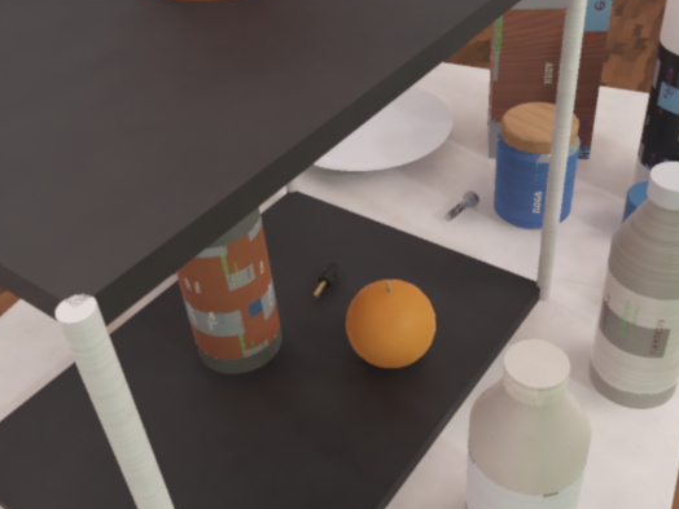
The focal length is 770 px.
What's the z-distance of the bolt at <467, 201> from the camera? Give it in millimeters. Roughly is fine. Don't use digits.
six hundred ninety-six millimetres
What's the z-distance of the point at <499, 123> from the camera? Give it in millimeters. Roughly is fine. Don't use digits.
seven hundred thirty-eight millimetres
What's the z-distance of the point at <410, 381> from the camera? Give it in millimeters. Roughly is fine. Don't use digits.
five hundred thirty-eight millimetres
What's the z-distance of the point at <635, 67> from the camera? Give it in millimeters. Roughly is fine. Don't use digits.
two thousand five hundred eighty-five millimetres
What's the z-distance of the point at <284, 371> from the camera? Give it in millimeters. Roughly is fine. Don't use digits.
five hundred fifty-five millimetres
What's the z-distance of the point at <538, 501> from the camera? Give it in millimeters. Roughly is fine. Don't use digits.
three hundred eighty-two millimetres
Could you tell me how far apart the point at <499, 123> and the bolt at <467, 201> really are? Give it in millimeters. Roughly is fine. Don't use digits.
ninety-seven millimetres
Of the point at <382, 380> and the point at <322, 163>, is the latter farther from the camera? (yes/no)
yes
